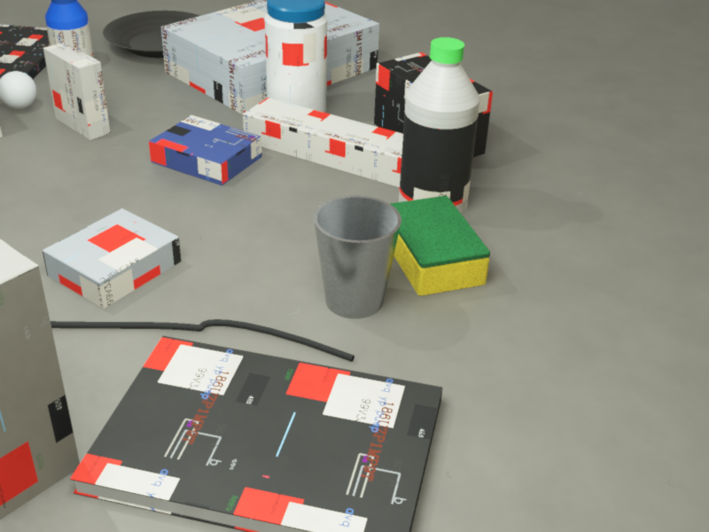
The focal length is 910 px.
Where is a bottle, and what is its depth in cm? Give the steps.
Pixel: (440, 129)
Edges: (431, 197), (449, 38)
Span in the image = sqrt((449 - 431)^2 + (197 - 38)^2) = 160 px
Actual span: about 14.9 cm
Distance = focal length * actual span / span in the image = 910 * 14.9 / 160 = 84.7 cm
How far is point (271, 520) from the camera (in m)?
0.570
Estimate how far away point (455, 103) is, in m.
0.823
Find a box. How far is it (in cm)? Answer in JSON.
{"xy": [238, 53], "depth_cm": 106.2}
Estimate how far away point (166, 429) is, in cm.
63.2
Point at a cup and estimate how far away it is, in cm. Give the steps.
Pixel: (355, 261)
Edges: (354, 196), (371, 315)
Span in the image = sqrt((371 - 354)^2 + (315 - 196)^2) = 120 px
Actual span: about 10.0 cm
Distance = focal length * actual span / span in the image = 910 * 10.0 / 120 = 75.8 cm
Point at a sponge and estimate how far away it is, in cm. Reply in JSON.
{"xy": [439, 246], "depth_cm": 78.9}
